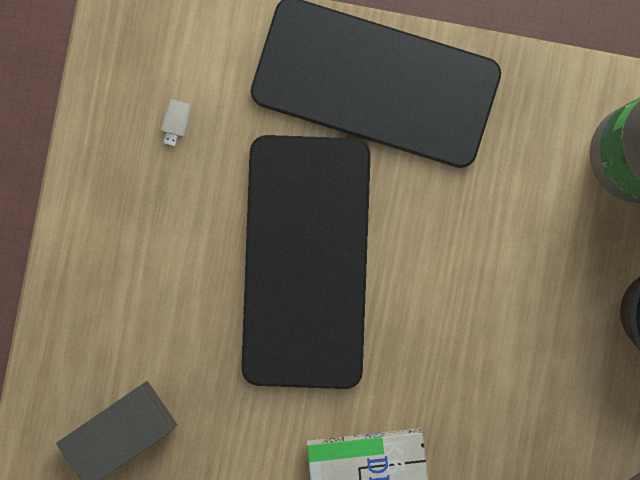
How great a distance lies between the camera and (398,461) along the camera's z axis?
103.5 centimetres

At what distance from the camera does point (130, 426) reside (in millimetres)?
1020

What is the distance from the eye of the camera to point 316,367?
3.461 feet

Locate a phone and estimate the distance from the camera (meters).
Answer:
[306,262], 1.056 meters

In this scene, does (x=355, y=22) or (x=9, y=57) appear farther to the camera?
(x=9, y=57)

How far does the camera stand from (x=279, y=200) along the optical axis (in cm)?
105.6

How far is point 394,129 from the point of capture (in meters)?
1.056

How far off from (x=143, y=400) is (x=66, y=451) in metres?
0.054

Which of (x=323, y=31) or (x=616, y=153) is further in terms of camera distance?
(x=323, y=31)

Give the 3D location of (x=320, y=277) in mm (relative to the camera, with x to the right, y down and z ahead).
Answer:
(0, 23, 1055)

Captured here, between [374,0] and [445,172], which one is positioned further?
[374,0]

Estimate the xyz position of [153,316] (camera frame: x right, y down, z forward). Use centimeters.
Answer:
(-10.1, 4.6, 106.3)

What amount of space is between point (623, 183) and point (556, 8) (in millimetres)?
964

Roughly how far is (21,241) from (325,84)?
93.5cm

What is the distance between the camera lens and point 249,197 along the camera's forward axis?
105.7cm

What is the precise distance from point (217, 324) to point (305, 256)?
0.223 ft

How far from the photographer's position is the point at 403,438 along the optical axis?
1.035 m

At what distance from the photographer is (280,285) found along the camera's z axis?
1.055 meters
